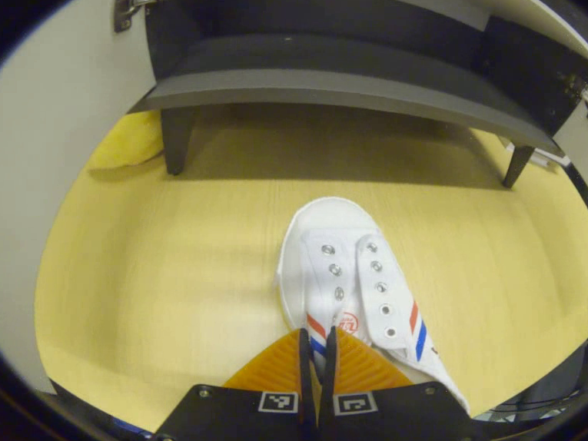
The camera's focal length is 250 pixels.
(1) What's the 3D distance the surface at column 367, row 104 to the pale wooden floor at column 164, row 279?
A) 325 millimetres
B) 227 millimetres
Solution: B)
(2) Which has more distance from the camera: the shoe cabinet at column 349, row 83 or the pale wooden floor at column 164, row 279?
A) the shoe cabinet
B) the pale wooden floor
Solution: B)
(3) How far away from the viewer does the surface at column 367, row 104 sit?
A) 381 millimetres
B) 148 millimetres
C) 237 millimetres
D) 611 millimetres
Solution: B)
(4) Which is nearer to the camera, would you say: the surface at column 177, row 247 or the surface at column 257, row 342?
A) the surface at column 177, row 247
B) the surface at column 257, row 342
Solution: B)
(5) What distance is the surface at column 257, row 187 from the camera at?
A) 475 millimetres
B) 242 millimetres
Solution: B)
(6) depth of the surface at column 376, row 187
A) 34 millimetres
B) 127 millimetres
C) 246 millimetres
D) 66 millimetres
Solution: C)
